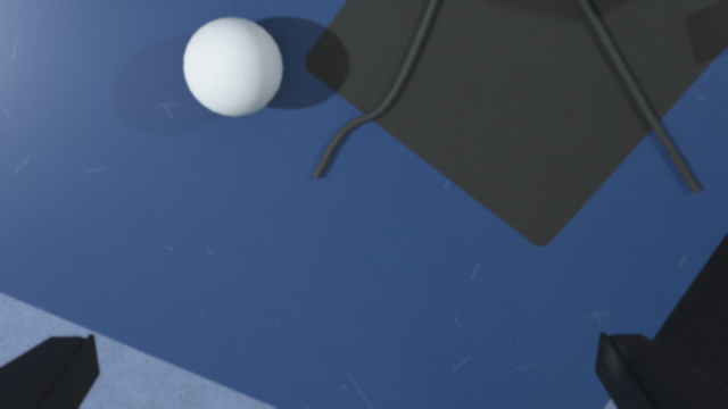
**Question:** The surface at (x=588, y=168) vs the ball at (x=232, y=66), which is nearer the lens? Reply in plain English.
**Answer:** That's the ball at (x=232, y=66).

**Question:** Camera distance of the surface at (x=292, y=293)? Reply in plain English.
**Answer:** I'd say 46.5cm.

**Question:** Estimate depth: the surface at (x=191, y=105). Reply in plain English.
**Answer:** 42.5cm or so.

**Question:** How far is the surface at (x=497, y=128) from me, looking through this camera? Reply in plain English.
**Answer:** Around 43.5cm.

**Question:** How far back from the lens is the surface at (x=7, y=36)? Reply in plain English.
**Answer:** I'd say 40.9cm.

